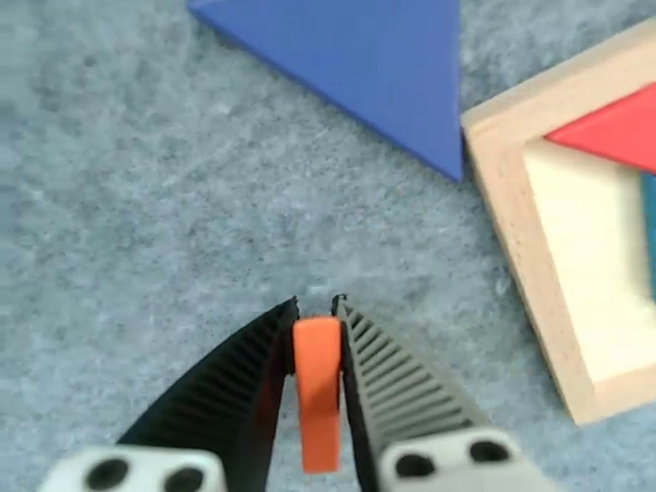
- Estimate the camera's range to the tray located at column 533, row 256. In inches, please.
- approx. 4 in
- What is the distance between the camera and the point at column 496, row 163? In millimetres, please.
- approx. 99 mm
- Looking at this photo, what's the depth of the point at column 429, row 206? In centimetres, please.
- approx. 11 cm
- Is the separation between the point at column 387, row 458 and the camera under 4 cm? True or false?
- false
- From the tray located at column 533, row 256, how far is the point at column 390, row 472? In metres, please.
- approx. 0.07 m
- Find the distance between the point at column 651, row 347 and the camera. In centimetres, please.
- approx. 14 cm
